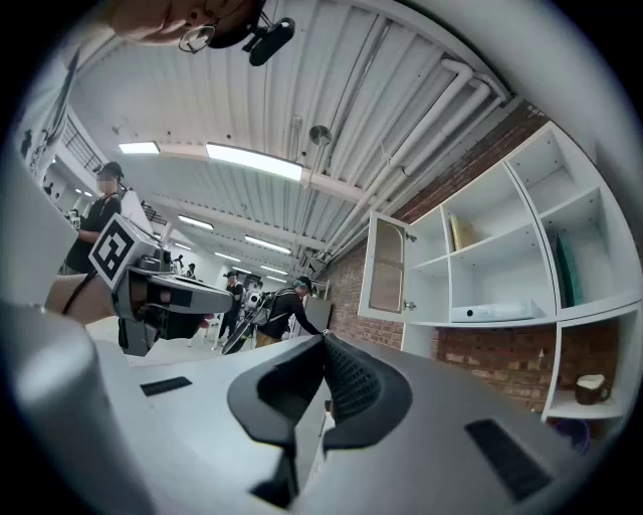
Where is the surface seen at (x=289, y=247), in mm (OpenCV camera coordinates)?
(-1046, -193, 4630)

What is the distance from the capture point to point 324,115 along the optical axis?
4.318ft

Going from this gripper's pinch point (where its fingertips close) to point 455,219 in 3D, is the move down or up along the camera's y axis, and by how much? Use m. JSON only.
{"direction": "up", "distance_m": 0.248}

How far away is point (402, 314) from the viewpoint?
79.5 cm

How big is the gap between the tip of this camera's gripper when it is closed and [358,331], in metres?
2.19

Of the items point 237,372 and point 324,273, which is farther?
point 324,273

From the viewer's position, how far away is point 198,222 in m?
3.93

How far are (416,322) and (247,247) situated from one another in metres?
5.15

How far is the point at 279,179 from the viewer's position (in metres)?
2.40

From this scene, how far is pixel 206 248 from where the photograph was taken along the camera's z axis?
4.82m

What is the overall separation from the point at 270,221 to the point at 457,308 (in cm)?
408.5

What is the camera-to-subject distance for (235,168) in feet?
7.46

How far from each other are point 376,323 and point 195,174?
4.40 m

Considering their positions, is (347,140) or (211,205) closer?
(347,140)

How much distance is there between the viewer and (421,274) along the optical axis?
920mm

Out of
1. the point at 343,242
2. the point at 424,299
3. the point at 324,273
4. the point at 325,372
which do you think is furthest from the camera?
the point at 324,273

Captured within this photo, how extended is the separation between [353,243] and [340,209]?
822 mm

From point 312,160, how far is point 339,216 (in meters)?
1.32

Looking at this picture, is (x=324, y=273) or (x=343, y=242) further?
(x=324, y=273)

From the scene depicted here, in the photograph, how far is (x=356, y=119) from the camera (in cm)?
128.3

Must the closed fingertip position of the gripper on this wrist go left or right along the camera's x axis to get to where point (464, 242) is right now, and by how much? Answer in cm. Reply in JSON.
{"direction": "right", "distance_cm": 75.8}

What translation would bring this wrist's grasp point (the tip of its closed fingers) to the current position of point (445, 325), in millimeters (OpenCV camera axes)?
(555, 267, 429)

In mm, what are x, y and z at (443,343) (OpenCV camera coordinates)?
(798, 594, 764)

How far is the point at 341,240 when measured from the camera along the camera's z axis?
3.14 m

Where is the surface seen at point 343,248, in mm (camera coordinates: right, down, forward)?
(436, -116, 3357)

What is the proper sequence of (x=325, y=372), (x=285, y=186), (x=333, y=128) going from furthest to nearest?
(x=285, y=186)
(x=333, y=128)
(x=325, y=372)

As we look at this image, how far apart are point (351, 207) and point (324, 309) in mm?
2220
